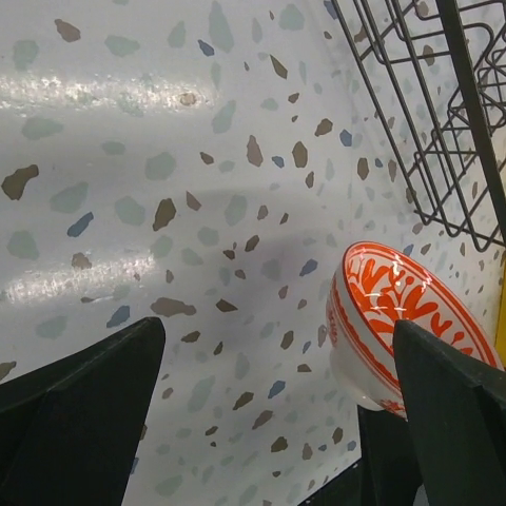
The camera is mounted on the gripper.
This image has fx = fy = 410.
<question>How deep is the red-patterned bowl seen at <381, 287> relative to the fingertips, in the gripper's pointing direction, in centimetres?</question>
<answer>7.4</answer>
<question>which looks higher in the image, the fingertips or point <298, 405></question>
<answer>the fingertips</answer>
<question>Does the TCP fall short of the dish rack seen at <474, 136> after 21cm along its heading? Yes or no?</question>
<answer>no</answer>
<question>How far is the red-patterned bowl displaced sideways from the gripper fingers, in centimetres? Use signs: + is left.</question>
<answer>-5.9</answer>
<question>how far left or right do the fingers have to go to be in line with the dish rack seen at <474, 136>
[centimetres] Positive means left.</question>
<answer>-11.5</answer>
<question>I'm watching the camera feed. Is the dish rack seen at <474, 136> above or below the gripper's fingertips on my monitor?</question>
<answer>above</answer>
